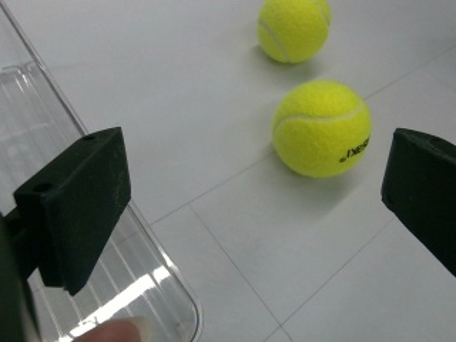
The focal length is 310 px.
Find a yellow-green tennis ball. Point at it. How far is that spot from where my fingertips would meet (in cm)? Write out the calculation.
Where the fingertips would meet: pixel (250, 157), depth ≈ 10.8 cm
Yellow-green tennis ball: pixel (294, 20), depth ≈ 25.7 cm
Forward = object depth - fingertip depth = 25.7 - 10.8 = 14.9 cm
Right of the fingertips ≈ 4.3 cm
Down from the fingertips ≈ -12.1 cm
Total distance = sqrt(forward^2 + right^2 + down^2) = sqrt(14.9^2 + 4.3^2 + (-12.1)^2) = 19.7 cm
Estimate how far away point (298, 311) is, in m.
0.18
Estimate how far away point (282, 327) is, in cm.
17.0
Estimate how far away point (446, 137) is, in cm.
28.1
